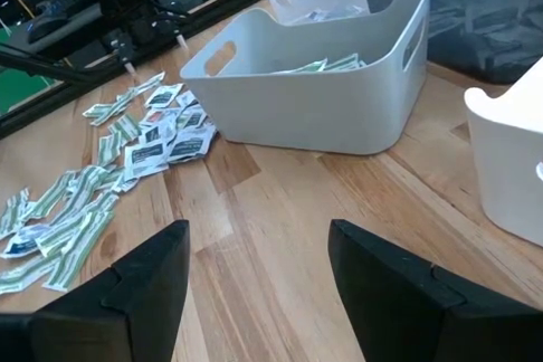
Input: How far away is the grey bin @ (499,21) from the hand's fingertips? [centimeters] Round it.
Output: 28 cm
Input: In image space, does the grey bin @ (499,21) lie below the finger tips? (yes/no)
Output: no
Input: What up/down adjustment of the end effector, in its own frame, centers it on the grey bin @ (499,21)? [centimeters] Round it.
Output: 7 cm up
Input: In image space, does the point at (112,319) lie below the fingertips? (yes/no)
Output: yes
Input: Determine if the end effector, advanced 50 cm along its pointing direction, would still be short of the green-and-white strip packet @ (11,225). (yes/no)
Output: no
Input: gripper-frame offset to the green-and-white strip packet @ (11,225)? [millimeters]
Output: 267 mm to the left, 151 mm down, 274 mm forward
